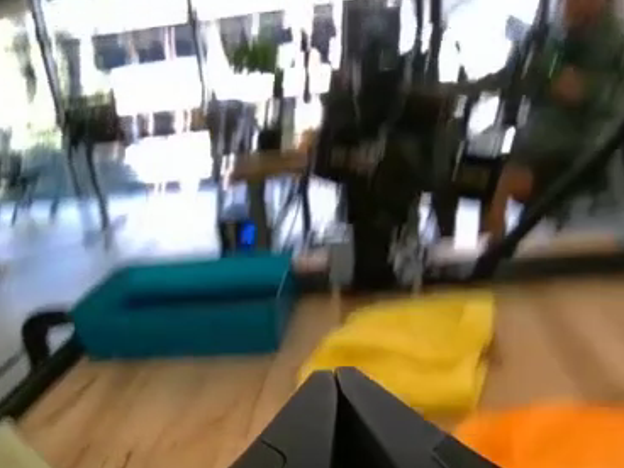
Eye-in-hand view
Seen from the wrist camera, the orange towel at <589, 451> is offset from the fingertips by 0.22 m right.
Relative to where the jaws point in the wrist view, the orange towel at <589, 451> is 0.19 m down.
The along-axis distance from the fingertips to the orange towel at <589, 451> works out to 0.24 m.
